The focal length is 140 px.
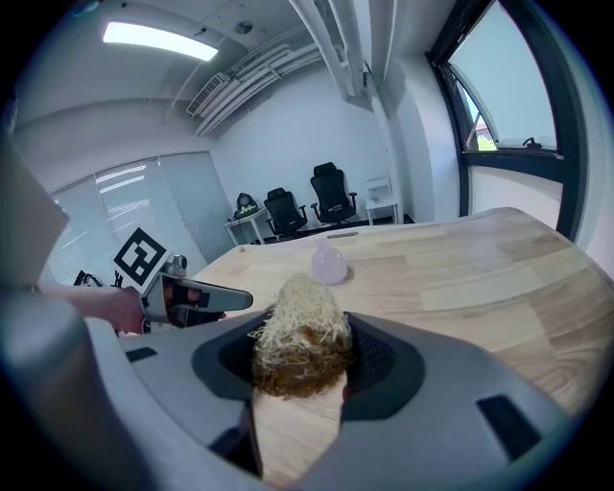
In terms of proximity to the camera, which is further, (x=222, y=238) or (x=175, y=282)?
(x=222, y=238)

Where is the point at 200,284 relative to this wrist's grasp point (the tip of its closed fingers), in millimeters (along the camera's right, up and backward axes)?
(-128, 0, -51)

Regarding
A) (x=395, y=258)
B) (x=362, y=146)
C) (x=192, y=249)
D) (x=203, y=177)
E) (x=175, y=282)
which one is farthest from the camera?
(x=203, y=177)

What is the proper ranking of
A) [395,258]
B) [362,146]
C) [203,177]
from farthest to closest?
1. [203,177]
2. [362,146]
3. [395,258]

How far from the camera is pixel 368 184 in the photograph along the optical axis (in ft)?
6.61

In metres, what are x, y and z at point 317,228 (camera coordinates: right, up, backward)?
(0.185, 0.261, -2.616)

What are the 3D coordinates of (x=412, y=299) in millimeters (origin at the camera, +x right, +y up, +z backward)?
(168, -91, -193)

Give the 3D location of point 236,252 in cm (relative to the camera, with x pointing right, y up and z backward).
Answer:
(-38.8, -5.3, -75.3)

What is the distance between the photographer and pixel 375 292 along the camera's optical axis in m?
0.24

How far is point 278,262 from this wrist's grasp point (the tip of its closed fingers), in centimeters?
38.6

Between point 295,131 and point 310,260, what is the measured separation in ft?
8.14

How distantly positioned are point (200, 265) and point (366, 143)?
3.40m

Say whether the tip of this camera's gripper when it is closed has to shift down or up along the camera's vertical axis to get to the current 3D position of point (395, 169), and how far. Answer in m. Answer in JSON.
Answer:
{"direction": "up", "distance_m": 0.958}

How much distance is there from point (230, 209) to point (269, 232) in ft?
3.72

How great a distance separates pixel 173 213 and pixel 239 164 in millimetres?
1559

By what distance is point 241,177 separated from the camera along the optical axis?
2.69m

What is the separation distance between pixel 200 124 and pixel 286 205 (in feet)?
9.07

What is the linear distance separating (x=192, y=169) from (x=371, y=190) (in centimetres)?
328.2

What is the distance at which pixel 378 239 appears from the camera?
402 millimetres

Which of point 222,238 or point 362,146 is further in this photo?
point 222,238

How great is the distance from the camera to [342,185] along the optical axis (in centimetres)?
211.4

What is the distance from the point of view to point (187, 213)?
214.2 centimetres

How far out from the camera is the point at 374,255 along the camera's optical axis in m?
0.34

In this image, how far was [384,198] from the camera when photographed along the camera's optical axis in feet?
6.17

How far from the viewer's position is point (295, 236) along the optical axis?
247.7cm

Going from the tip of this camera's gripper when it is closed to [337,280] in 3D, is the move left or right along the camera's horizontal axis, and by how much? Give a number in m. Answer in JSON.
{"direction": "right", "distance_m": 0.070}
